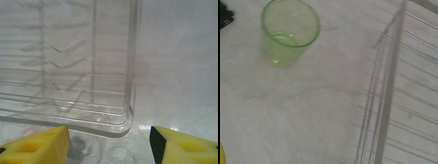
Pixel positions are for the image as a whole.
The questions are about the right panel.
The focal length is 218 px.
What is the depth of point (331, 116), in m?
0.321
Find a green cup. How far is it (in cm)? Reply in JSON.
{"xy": [290, 30], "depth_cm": 34.7}
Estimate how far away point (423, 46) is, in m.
0.463
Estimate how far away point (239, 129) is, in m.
0.269
